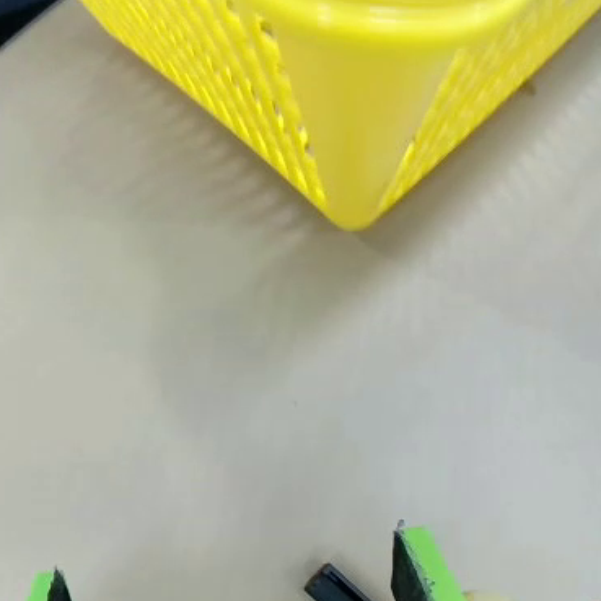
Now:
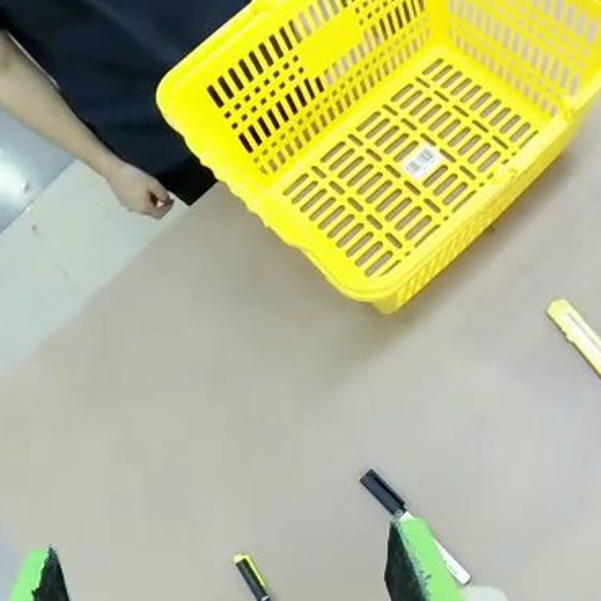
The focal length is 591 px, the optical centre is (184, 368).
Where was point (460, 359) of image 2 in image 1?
[502, 319]
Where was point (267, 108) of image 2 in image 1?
out of view
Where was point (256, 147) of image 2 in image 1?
out of view
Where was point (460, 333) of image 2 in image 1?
[498, 268]
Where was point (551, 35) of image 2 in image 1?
out of view
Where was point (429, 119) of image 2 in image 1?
out of view
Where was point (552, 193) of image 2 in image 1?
out of view
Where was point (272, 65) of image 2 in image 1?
out of view
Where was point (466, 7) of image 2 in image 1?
out of view
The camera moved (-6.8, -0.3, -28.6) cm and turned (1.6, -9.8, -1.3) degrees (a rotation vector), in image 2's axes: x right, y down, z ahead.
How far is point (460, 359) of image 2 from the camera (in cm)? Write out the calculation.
Same point in image 1: (502, 319)
Lens distortion: too large to triangulate
Estimated depth ≈ 49.7 cm
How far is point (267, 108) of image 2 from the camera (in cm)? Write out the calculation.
Same point in image 1: out of view, so can't triangulate
Estimated depth ≈ 51.0 cm
